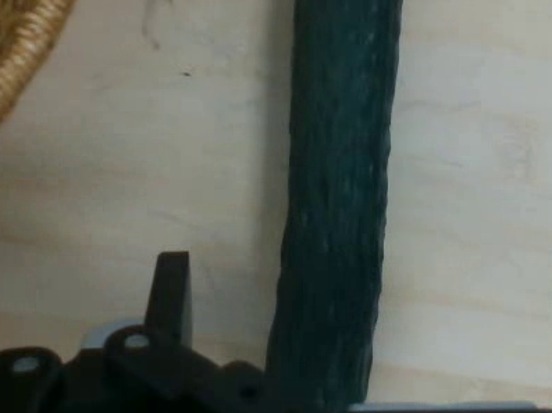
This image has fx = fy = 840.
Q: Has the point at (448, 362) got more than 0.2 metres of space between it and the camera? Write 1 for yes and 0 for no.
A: 1
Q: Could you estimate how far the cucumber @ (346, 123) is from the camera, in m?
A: Looks like 0.28 metres.
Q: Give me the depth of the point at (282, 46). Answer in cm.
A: I'd say 32 centimetres.
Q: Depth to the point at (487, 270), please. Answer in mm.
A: Approximately 309 millimetres.
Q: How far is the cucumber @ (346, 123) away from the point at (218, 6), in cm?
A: The distance is about 8 centimetres.
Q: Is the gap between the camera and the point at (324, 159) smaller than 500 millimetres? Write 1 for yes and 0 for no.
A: 1
